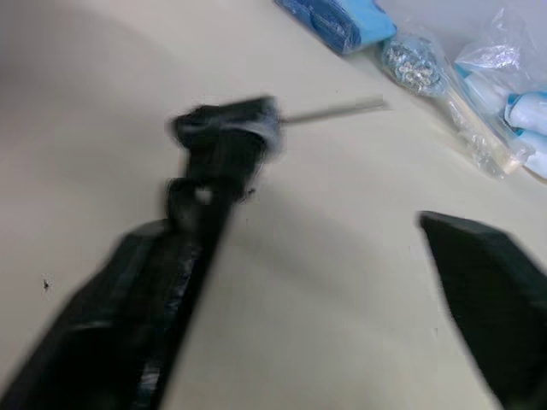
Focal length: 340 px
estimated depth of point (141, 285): 6 cm.
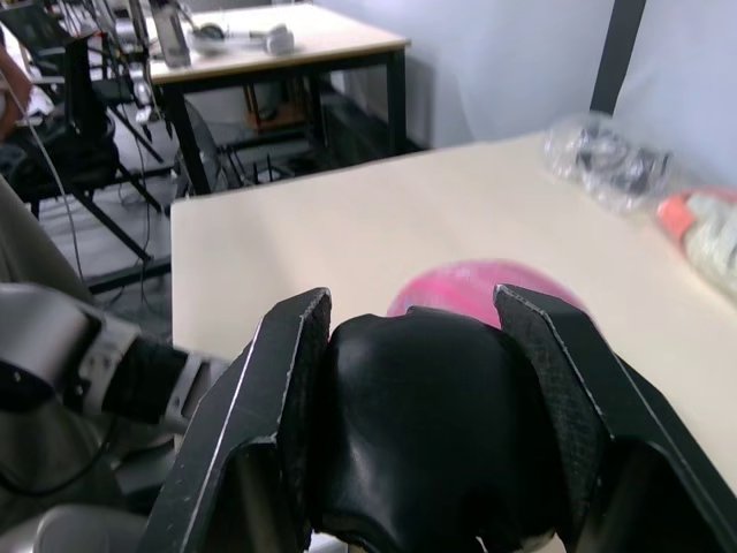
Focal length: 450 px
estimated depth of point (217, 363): 35 cm.
